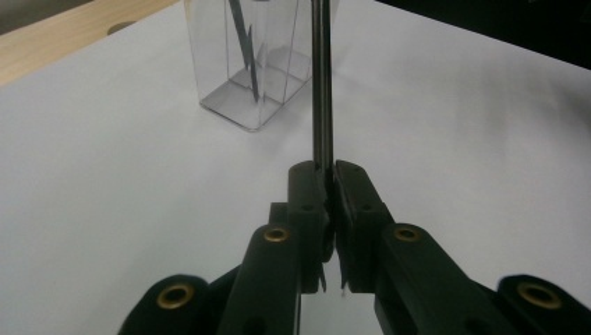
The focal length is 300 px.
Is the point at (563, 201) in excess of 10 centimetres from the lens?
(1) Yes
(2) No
(1) Yes
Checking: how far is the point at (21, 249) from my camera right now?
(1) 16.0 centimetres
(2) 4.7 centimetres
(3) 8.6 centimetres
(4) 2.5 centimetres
(1) 16.0 centimetres
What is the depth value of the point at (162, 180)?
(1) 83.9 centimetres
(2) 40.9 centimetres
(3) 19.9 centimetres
(3) 19.9 centimetres
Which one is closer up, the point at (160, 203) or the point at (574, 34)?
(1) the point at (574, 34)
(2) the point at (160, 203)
(2) the point at (160, 203)
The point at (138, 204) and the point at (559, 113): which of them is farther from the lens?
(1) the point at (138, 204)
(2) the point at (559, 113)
(2) the point at (559, 113)
